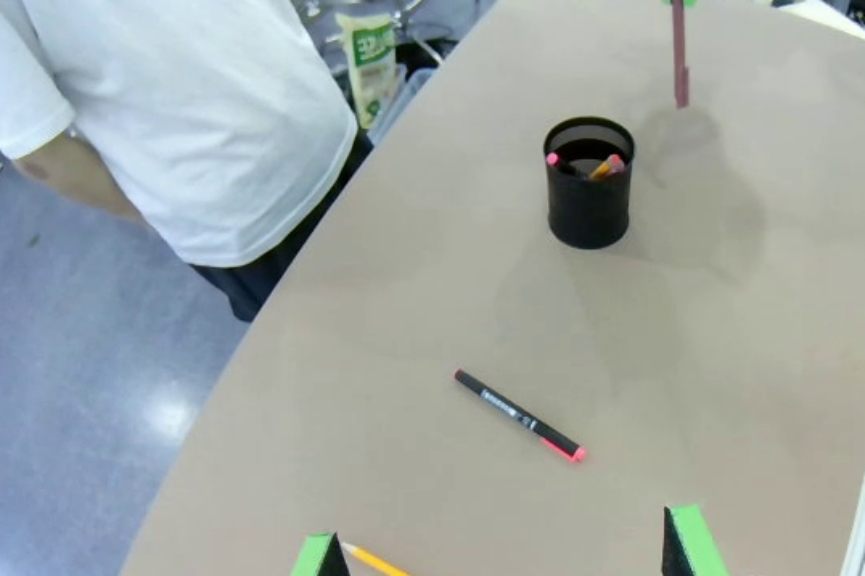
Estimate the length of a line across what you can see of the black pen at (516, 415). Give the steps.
Physical size ≈ 13.2 cm
Opposite edges: (455, 375), (582, 458)
Size in pixels = √((582 - 455)² + (458 - 375)²) = 152 px
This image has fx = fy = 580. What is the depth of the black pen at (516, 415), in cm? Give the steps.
Depth = focal length · physical size / size in pixels = 580 · 13.2 / 152 = 50.4 cm
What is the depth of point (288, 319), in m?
0.573
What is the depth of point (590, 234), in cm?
54.3
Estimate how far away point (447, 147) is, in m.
0.646
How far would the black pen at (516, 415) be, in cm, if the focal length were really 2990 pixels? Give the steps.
Depth = focal length · physical size / size in pixels = 2990 · 13.2 / 152 = 259.7 cm
